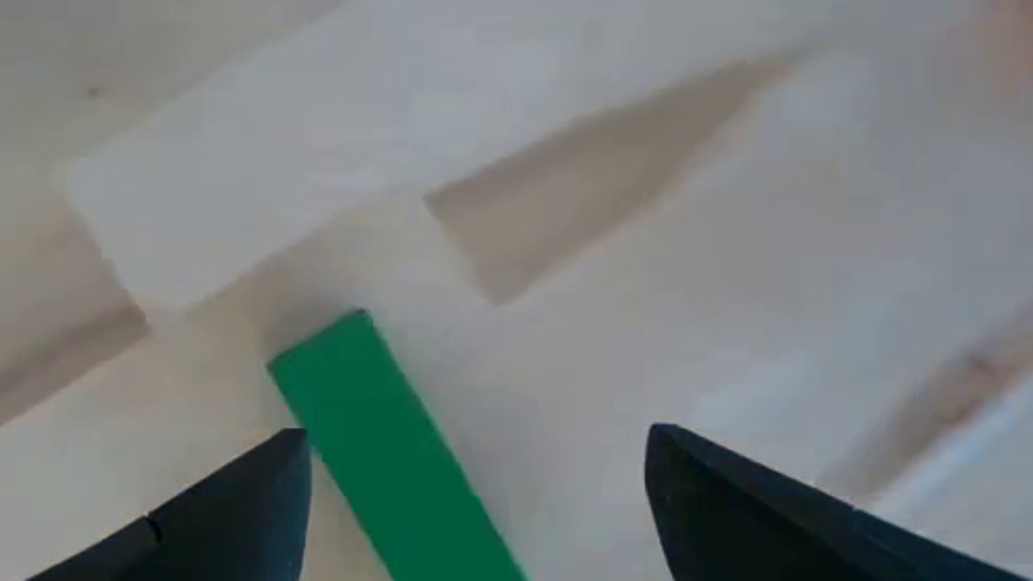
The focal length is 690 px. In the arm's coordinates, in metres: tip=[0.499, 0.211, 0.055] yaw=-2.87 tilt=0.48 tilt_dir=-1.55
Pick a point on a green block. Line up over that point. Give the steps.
Green block: pixel (397, 482)
Where the gripper would land: (445, 440)
Offset right in the image ≈ -0.011 m
Offset up in the image ≈ -0.009 m
Image right, in the arm's axes = (cos(yaw), sin(yaw)) = (cos(-2.87), sin(-2.87)) = (-0.963, -0.268)
Image up, in the arm's axes = (-sin(yaw), cos(yaw)) = (0.268, -0.963)
Move = offset right × image right + offset up × image up = -0.011 × (-0.963, -0.268) + (-0.009) × (0.268, -0.963) = (0.008, 0.012) m
Goal = tip + move = (0.499, 0.211) + (0.008, 0.012) = (0.507, 0.223) m
Length of the move = √(0.008² + 0.012²) = 0.014 m
Lined up already (within 0.02 m)? 0.014 < 0.02, so yes
